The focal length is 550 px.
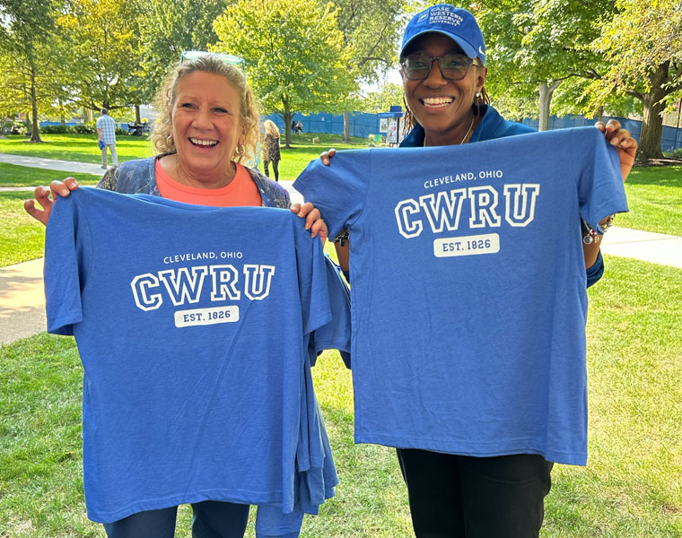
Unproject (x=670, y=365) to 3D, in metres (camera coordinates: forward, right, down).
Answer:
(4.68, 2.83, 0.83)

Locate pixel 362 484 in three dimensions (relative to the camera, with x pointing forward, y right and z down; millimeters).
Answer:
(3221, 124, 1273)

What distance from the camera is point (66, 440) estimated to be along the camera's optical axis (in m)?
3.52

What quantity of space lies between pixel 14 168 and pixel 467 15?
20.7m

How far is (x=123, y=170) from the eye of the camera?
2.21 metres

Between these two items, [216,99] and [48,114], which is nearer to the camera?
[216,99]

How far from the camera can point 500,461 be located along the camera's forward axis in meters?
1.86

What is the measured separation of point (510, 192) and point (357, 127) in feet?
180

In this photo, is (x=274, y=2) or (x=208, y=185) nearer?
(x=208, y=185)

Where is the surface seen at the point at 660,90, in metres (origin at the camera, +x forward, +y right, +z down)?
(21.17, 12.37, -6.94)

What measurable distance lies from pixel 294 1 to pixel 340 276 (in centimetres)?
3535

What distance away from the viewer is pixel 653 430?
12.1ft

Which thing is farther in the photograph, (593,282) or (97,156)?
(97,156)

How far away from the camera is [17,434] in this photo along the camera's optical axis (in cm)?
360

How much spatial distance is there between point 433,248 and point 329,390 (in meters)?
2.73

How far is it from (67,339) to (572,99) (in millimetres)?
26192

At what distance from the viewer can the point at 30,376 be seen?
4.40m

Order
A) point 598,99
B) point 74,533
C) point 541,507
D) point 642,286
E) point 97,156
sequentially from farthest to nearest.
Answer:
point 97,156
point 598,99
point 642,286
point 74,533
point 541,507

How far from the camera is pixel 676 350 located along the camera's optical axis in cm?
497

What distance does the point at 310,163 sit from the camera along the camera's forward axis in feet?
6.81

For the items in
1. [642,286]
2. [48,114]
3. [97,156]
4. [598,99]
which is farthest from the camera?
[48,114]

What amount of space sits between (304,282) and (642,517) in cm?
229

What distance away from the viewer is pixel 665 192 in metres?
14.6
